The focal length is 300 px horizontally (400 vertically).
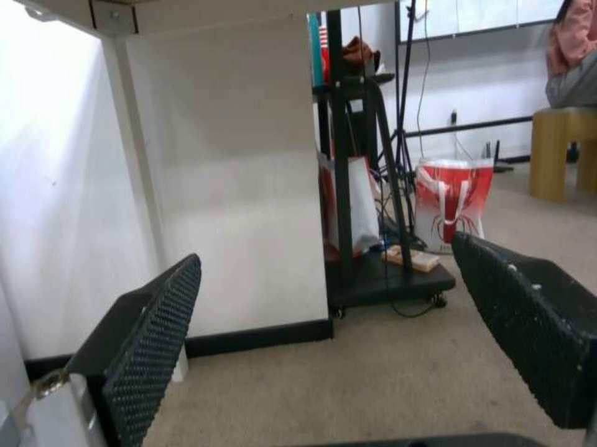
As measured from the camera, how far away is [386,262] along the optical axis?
1.05 metres

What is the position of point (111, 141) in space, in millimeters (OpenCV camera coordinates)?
(-499, -170, 788)

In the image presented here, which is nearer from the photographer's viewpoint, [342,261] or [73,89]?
[73,89]

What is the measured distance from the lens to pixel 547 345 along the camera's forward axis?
71mm

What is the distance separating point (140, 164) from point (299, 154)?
386 mm

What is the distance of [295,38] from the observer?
29.56 inches

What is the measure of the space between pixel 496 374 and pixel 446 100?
8.333 ft

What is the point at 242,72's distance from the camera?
0.76 metres

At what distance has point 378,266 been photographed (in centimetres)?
109.2

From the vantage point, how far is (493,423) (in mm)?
603

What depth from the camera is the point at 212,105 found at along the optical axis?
0.77 meters

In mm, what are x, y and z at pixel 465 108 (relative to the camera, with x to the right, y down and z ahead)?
(1537, -831, 2823)

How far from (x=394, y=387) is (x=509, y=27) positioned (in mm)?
2670

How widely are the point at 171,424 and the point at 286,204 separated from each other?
19.23 inches

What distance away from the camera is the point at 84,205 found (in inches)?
32.34

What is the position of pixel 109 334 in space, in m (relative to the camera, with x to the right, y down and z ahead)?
(-0.050, 0.021, 0.078)

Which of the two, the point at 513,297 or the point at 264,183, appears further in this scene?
the point at 264,183

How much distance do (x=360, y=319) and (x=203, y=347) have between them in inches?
19.33

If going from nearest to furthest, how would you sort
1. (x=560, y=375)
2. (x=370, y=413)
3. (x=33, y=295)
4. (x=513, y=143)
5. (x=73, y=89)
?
1. (x=560, y=375)
2. (x=370, y=413)
3. (x=73, y=89)
4. (x=33, y=295)
5. (x=513, y=143)

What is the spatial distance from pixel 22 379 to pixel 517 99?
3.65 meters

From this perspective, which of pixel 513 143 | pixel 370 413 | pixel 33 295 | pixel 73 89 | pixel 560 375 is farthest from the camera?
pixel 513 143

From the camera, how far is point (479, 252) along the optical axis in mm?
100

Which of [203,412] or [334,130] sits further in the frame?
[334,130]
